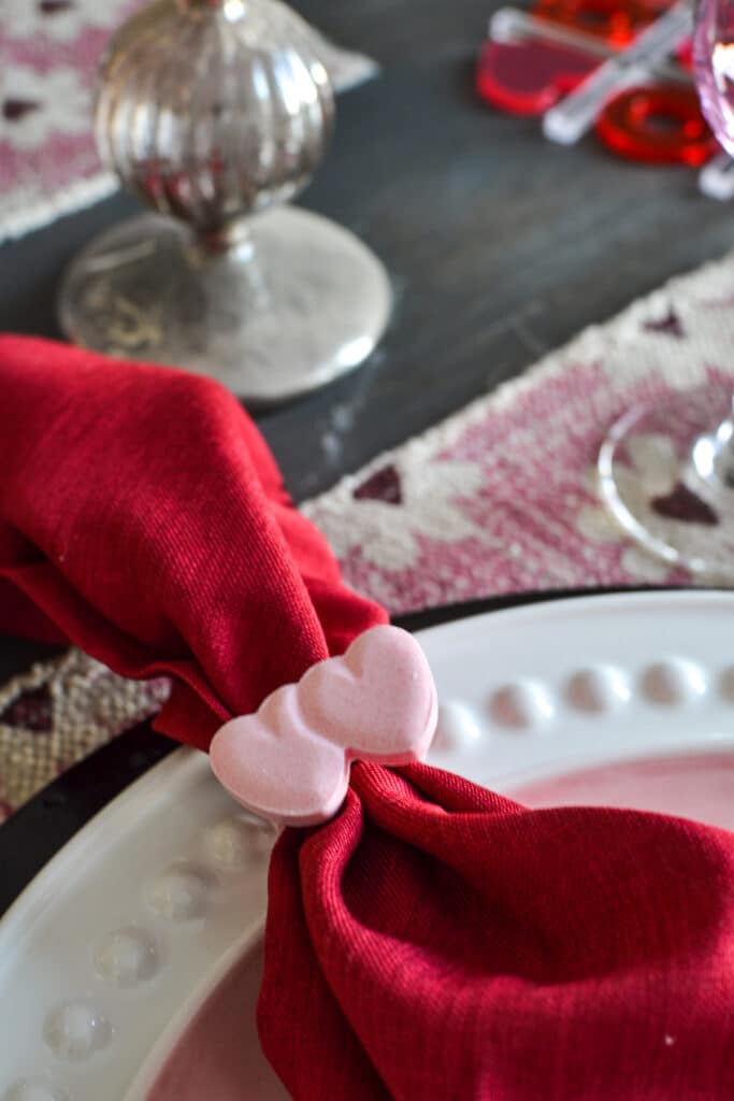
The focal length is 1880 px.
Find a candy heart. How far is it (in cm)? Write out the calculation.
Location: (329, 728)
Edges: (232, 794), (426, 663)
Size in the image = √((426 − 232)² + (794 − 663)²) = 234 px
Real size ≈ 4.6 cm
Depth = focal length × real size / size in the image = 1880 × 4.6 / 234 = 37.0 cm
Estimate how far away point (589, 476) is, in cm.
50.8
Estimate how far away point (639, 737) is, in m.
0.40
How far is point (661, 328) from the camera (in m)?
0.55
